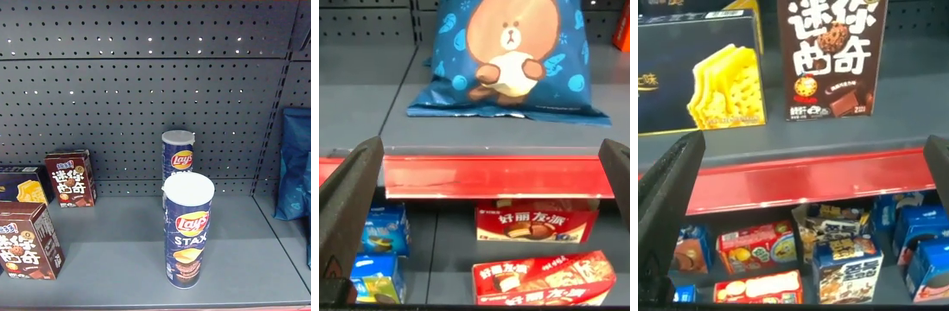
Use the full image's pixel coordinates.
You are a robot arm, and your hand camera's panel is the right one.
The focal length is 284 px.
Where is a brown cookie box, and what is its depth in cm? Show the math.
Pixel: (830, 56)
Endpoints: (783, 60), (879, 60)
Span in the image = 879 - 783 = 96 px
True span: about 8.8 cm
Depth = focal length * true span / span in the image = 284 * 8.8 / 96 = 26.0 cm
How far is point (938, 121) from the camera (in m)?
0.287
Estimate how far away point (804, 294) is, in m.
0.543
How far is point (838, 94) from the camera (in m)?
0.278
